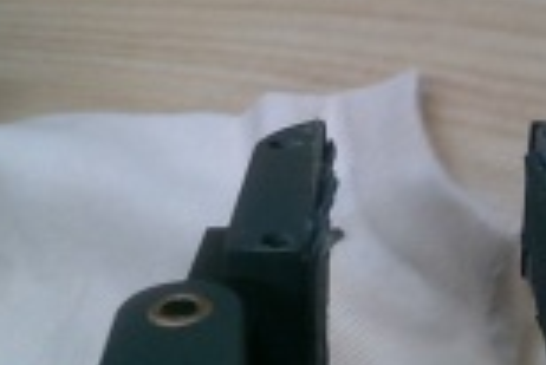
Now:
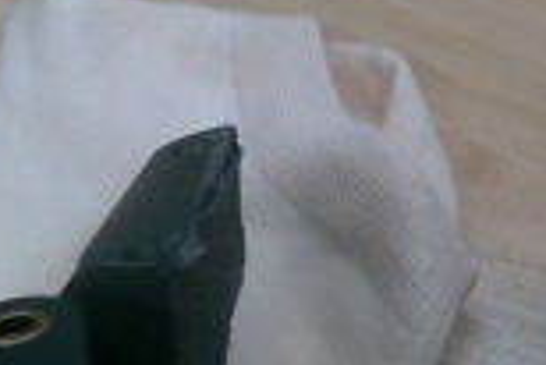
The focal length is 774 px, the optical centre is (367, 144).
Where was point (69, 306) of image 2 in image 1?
on the gripper
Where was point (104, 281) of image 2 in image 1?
on the gripper
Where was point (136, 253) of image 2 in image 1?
on the gripper
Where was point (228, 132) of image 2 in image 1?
on the gripper
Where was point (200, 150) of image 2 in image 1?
on the gripper
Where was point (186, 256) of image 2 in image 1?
on the gripper
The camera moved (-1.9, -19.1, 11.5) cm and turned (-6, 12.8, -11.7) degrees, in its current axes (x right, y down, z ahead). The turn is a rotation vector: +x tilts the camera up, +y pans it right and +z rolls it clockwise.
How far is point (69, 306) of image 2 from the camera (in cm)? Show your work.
Same point in image 1: it moves with the camera, so can't triangulate
Estimated depth ≈ 6.7 cm
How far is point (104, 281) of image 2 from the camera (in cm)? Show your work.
Same point in image 1: it moves with the camera, so can't triangulate
Estimated depth ≈ 6.7 cm
